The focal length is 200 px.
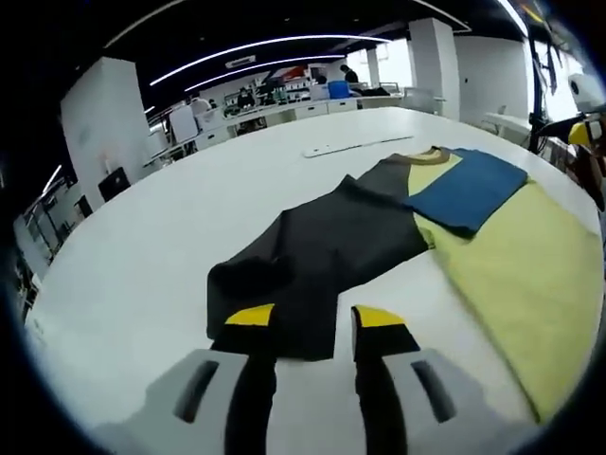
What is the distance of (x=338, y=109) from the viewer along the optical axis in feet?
7.015

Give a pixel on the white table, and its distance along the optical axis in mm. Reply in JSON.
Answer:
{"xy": [142, 237], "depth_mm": 266}

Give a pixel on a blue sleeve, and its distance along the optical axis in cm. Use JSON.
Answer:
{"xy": [469, 185], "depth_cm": 21.9}

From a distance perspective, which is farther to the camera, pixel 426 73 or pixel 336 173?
pixel 426 73

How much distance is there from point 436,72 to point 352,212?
4.723 metres

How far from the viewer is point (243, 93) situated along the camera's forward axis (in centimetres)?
474.5

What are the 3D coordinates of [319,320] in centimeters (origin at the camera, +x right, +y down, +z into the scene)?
(0.5, 6.7, 12.5)

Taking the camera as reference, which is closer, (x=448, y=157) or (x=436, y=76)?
(x=448, y=157)

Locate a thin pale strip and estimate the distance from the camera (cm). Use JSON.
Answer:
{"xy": [346, 147], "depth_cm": 41.2}

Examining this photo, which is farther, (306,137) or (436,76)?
(436,76)

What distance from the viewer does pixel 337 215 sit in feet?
0.707

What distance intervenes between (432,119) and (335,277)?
82.9 cm

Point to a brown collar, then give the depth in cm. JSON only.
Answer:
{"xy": [431, 154], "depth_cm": 32.4}

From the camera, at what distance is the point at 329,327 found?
121 mm

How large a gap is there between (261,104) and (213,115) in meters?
4.051

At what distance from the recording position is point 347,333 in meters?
0.116

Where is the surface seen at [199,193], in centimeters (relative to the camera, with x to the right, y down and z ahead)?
(-22.9, -5.8, 35.8)

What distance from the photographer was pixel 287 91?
16.287ft

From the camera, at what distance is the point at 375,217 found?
0.201 meters

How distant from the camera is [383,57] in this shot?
427.0 centimetres

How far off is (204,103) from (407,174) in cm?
445.1
